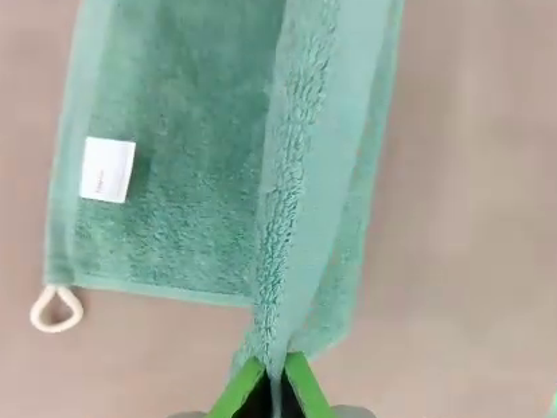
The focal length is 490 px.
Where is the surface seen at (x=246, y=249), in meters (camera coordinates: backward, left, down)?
(-0.270, 0.018, 0.022)

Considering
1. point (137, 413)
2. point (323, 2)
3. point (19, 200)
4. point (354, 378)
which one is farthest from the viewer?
point (354, 378)

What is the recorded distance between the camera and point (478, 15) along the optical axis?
272 mm

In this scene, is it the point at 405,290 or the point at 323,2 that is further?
the point at 405,290

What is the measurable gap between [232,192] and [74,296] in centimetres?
10.7

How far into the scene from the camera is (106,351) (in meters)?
0.27

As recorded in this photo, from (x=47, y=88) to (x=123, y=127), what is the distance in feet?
0.16

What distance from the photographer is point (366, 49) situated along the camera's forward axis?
0.538 feet

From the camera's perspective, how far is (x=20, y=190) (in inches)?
9.62

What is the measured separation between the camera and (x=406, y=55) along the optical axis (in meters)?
0.27

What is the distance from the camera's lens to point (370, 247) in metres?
0.28

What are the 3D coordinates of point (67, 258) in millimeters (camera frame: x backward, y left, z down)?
(-254, 117, 26)

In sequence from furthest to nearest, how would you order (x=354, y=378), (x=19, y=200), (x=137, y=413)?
(x=354, y=378), (x=137, y=413), (x=19, y=200)

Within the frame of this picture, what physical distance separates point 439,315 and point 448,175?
0.09m

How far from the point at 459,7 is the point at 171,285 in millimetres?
239

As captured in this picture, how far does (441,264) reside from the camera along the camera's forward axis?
29.3 centimetres

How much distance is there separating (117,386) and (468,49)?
29.6cm

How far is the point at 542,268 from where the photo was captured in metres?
0.31

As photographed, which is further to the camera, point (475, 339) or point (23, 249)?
point (475, 339)

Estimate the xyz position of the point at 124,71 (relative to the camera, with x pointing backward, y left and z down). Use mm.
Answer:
(-244, 81, -74)

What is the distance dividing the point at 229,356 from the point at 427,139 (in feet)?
0.57

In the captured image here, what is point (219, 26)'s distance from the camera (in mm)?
249

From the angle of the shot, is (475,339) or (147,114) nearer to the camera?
(147,114)
